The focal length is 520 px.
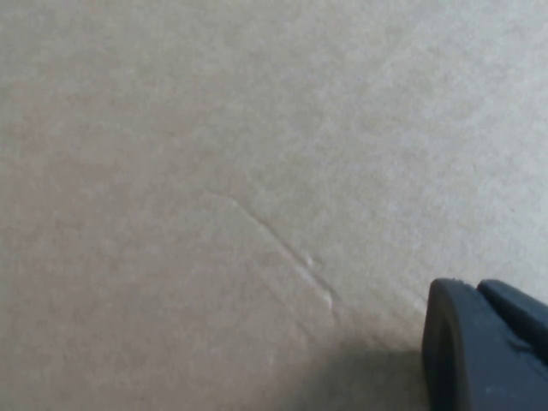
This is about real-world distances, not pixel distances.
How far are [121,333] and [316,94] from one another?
85mm

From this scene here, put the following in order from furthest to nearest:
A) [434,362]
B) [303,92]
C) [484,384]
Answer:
[303,92] > [434,362] > [484,384]

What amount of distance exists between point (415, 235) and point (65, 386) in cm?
8.8

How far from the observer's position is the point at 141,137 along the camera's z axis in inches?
5.59

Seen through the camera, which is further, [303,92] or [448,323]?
[303,92]

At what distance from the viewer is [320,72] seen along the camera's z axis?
0.157m

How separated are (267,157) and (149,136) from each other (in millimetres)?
33

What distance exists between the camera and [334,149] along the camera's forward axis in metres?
0.143

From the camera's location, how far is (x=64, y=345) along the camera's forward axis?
0.375ft

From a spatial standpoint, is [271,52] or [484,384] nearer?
[484,384]

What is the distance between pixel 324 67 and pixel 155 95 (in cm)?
5.1

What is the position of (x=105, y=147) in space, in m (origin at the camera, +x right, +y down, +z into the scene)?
(-0.045, -0.017, 0.140)

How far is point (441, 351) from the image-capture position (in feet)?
0.340

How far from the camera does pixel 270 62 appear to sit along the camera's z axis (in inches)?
6.24

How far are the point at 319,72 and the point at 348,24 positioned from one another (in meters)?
0.023

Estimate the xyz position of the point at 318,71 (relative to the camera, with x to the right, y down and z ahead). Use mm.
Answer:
(13, -42, 157)

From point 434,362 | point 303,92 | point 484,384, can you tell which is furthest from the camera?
point 303,92

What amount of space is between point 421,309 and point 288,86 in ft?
0.244

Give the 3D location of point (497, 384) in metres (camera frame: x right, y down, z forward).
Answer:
(0.032, 0.025, 0.077)

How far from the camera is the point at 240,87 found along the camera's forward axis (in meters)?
0.153

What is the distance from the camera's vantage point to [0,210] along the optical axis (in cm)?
13.0

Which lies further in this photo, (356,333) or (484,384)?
(356,333)

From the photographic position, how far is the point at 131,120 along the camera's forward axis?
145 mm
